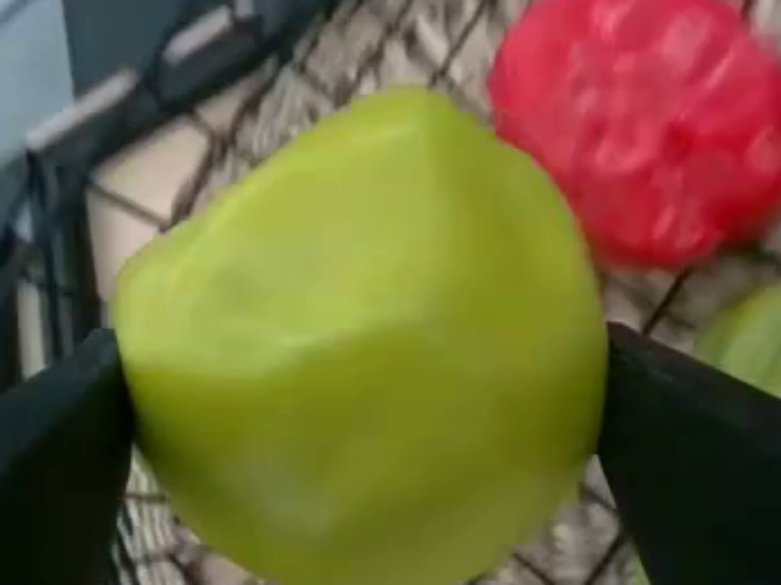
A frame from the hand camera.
Looking at the red fruit at (651, 104) and the yellow-green round fruit at (358, 343), what sits nearer the lens is the yellow-green round fruit.
The real-world width of the yellow-green round fruit at (358, 343) is close to 0.071 metres.
